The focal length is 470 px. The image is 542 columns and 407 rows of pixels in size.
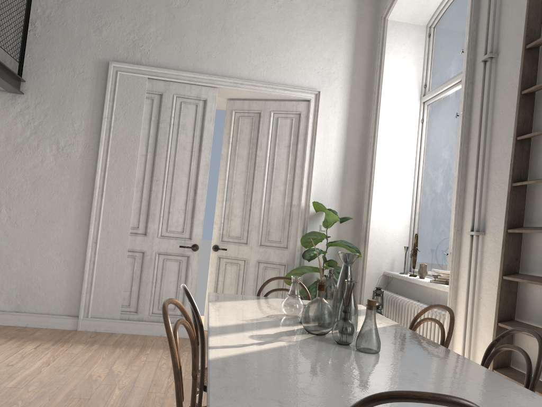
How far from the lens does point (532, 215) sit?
2.55 m

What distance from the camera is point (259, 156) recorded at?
5.59 meters

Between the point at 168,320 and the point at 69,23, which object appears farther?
the point at 69,23

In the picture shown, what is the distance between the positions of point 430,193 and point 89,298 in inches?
149

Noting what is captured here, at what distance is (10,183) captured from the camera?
5000 millimetres

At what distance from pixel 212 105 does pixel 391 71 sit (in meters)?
2.05

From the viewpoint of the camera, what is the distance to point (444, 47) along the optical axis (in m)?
4.91

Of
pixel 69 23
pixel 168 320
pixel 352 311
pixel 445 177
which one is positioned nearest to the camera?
pixel 168 320

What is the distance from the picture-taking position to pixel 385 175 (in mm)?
5165

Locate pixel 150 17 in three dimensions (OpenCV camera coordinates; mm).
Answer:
(-1357, -2127, 5267)

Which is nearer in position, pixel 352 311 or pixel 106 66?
pixel 352 311

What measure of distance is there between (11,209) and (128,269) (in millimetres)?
1375

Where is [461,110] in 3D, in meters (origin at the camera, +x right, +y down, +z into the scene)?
(1.76, -0.90, 4.34)

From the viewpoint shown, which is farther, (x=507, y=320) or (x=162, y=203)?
(x=162, y=203)

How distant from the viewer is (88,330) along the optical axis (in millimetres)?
5011

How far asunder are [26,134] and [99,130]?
2.49 ft

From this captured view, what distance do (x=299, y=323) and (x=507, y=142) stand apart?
1673 millimetres

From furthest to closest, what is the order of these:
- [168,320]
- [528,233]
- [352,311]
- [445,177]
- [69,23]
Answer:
[69,23]
[445,177]
[528,233]
[352,311]
[168,320]

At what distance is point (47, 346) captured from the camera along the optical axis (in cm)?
430

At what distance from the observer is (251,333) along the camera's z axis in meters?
2.08

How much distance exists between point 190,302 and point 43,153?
11.8 feet

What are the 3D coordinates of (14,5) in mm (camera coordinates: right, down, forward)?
(-2776, -2184, 5081)

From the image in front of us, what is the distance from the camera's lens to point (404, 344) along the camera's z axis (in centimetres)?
215
